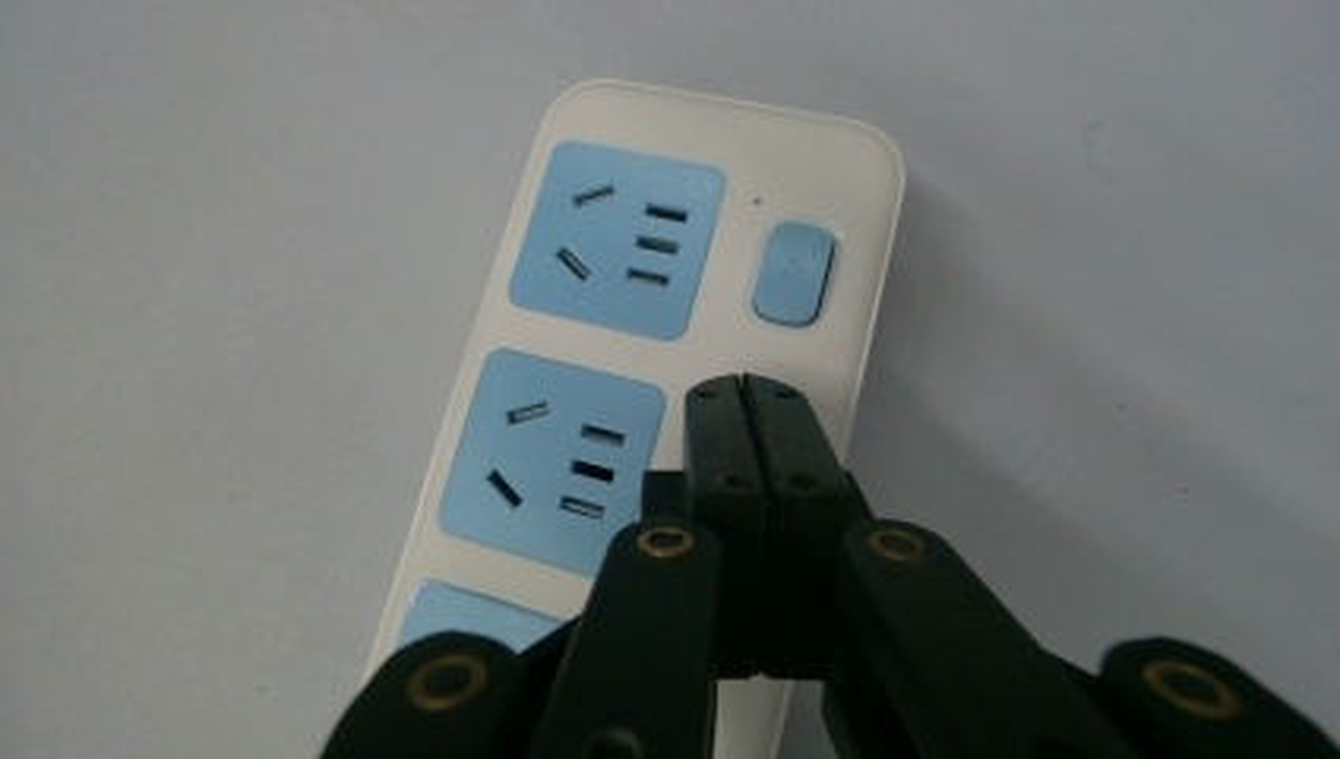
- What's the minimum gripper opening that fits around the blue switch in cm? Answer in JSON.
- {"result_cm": 1.2}
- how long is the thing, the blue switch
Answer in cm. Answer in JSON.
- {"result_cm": 1.8}
